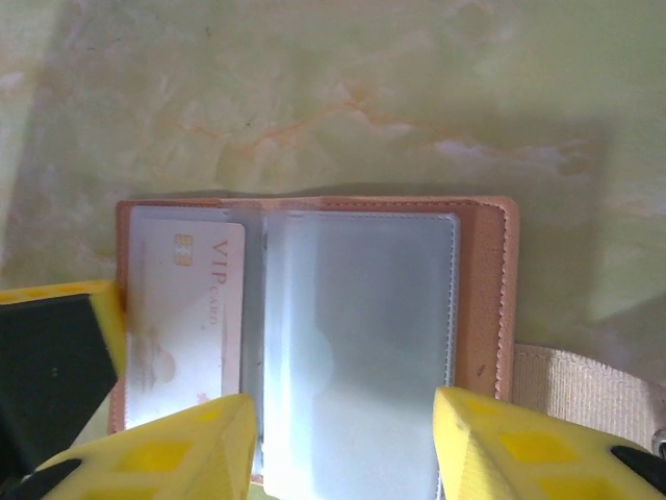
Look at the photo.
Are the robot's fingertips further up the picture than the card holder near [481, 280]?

no

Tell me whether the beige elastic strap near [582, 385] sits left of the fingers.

no

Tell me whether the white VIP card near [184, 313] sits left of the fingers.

yes

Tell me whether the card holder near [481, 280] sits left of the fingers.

no

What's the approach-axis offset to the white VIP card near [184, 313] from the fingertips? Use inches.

around 2.4 inches

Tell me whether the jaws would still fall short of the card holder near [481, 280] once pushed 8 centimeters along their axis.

no

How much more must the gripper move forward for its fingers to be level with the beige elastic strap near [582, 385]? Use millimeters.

around 15 millimeters

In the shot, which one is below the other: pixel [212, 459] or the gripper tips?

pixel [212, 459]

